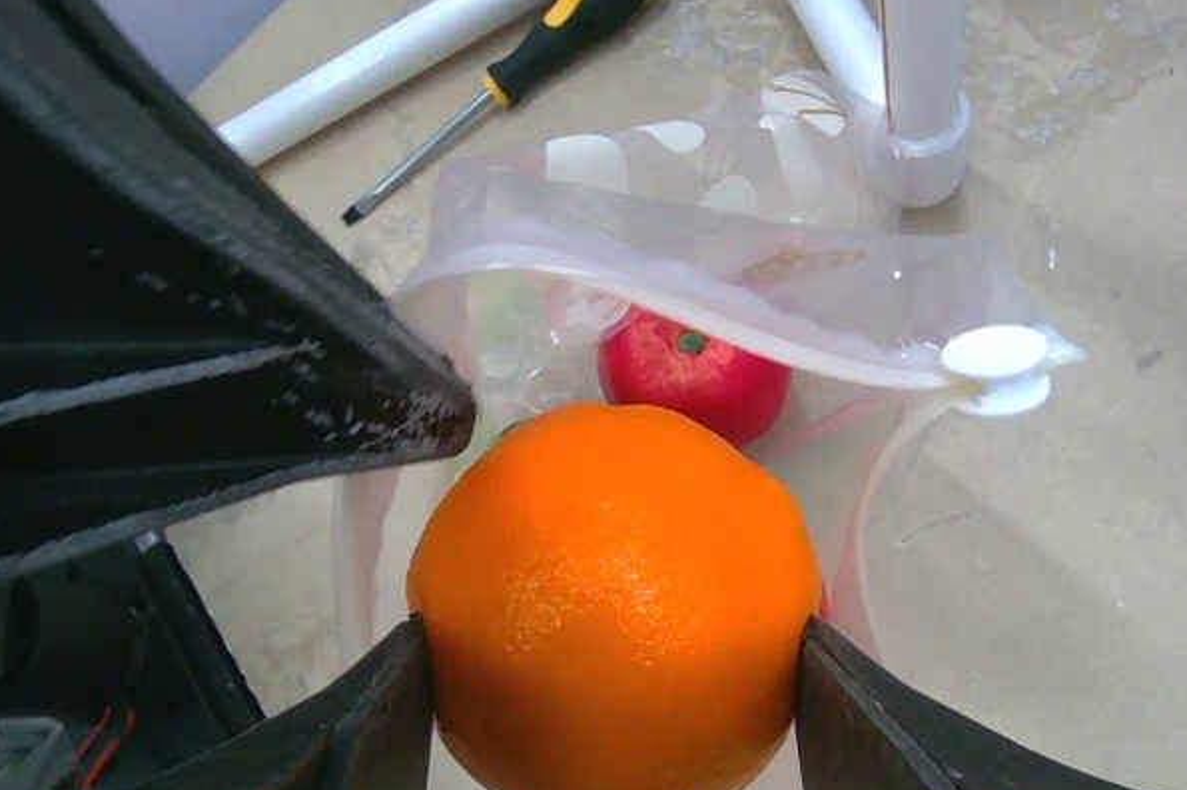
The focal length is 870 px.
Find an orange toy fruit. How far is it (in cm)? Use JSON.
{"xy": [613, 613], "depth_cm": 12.3}
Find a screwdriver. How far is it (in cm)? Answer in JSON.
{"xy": [507, 74], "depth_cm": 41.7}
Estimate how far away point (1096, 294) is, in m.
0.329
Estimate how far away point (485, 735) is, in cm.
12.9
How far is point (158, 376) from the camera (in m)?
0.110
